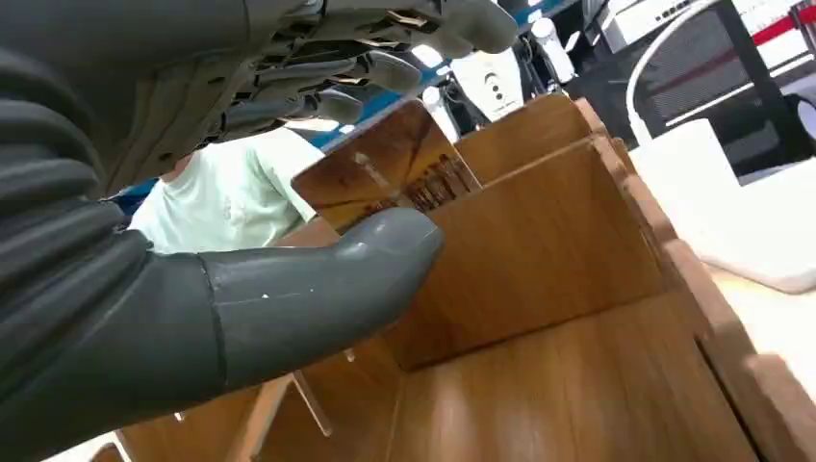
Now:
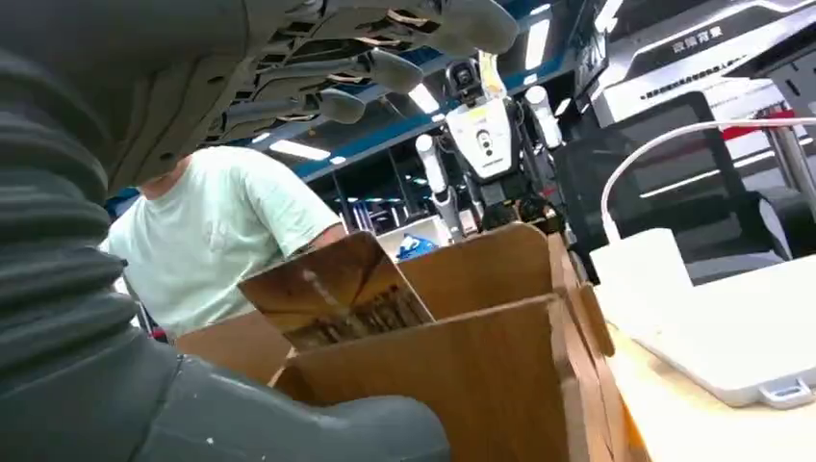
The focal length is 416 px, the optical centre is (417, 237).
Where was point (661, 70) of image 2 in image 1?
out of view
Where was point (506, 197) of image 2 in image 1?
hidden
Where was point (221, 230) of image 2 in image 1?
[240, 204]
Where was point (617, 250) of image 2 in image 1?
[650, 150]
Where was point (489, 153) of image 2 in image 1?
[499, 97]
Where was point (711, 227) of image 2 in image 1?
[744, 142]
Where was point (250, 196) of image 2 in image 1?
[264, 167]
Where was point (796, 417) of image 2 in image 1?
out of view
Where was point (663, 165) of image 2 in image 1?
[687, 82]
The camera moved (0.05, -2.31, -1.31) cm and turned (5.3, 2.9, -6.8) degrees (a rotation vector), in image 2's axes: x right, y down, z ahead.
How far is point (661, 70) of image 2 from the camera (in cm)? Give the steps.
In image 1: out of view, so can't triangulate
Depth by eye ~ 509.3 cm
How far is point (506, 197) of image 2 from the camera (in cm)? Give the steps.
In image 1: hidden, so can't triangulate
Depth by eye ~ 224.4 cm
